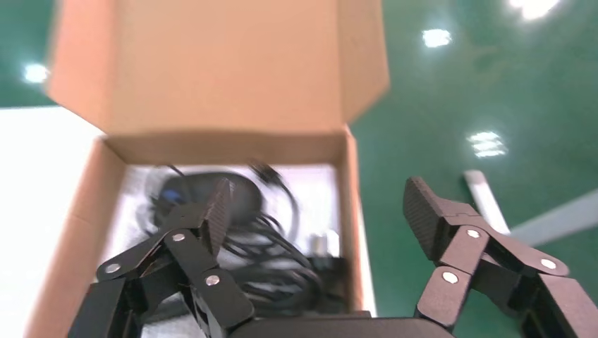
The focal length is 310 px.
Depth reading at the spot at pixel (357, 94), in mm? 269
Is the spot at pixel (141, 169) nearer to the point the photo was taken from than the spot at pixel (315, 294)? no
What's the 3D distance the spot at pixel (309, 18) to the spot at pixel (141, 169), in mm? 221
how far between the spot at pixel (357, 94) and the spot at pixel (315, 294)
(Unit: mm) 173
